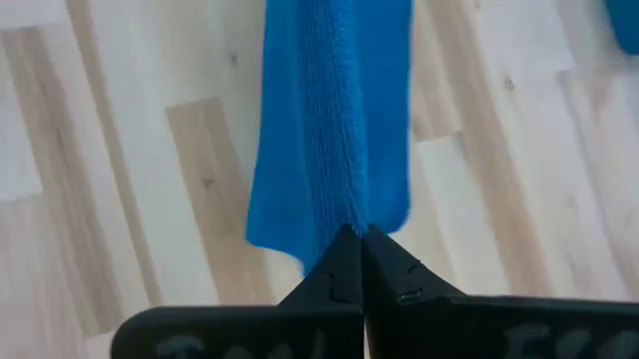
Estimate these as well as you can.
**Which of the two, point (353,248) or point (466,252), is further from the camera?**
point (466,252)

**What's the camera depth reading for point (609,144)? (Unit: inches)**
11.5 in

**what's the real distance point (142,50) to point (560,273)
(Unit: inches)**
14.9 in

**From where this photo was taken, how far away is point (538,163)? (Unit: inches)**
11.0 in

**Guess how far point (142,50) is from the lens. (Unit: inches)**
9.1 in

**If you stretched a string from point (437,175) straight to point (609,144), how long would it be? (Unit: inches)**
6.9 in

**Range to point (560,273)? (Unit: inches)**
10.8 in

